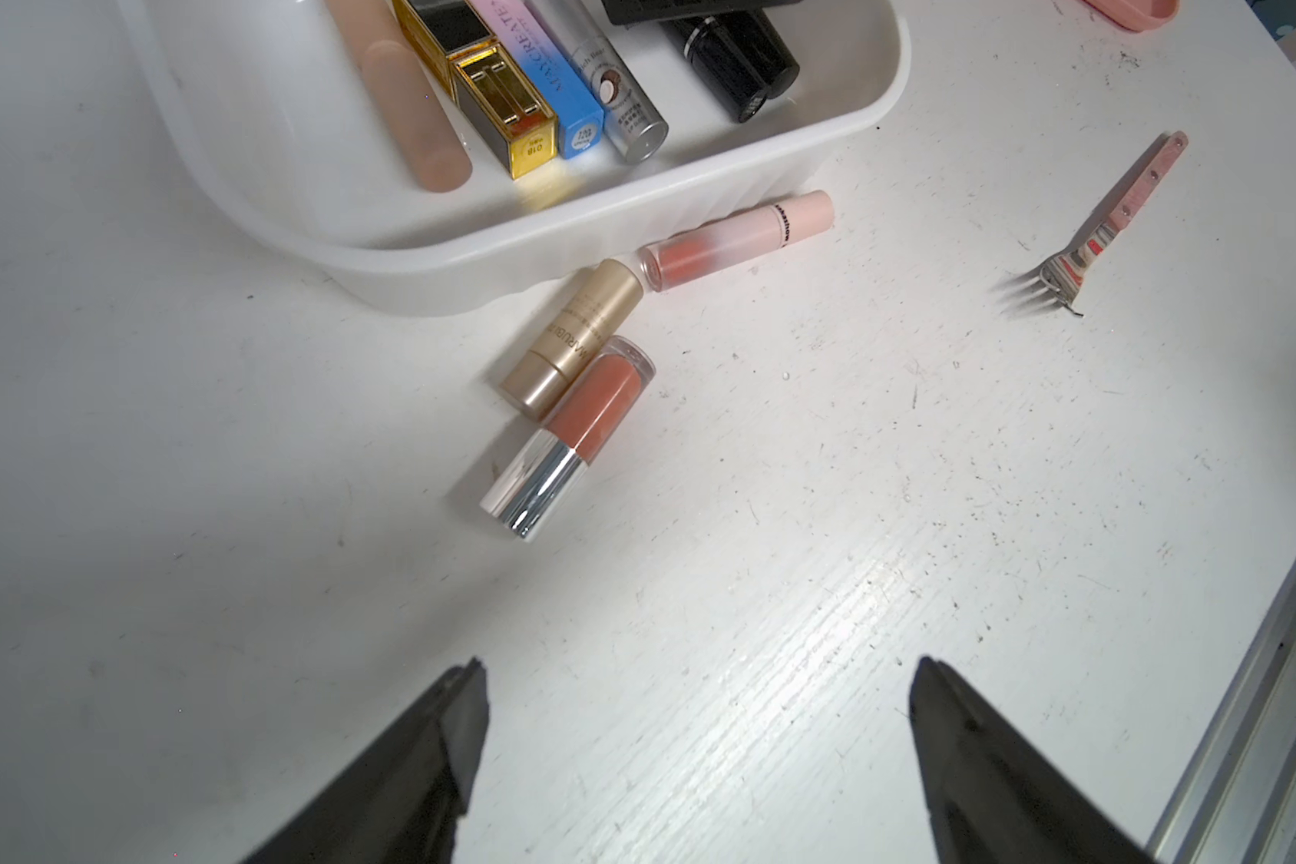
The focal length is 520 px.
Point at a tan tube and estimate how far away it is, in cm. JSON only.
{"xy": [394, 78], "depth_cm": 19.3}
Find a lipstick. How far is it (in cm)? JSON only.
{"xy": [552, 462], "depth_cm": 17.8}
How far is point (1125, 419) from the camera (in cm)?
28.4
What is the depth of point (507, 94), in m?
0.20
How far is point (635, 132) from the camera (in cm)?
21.8
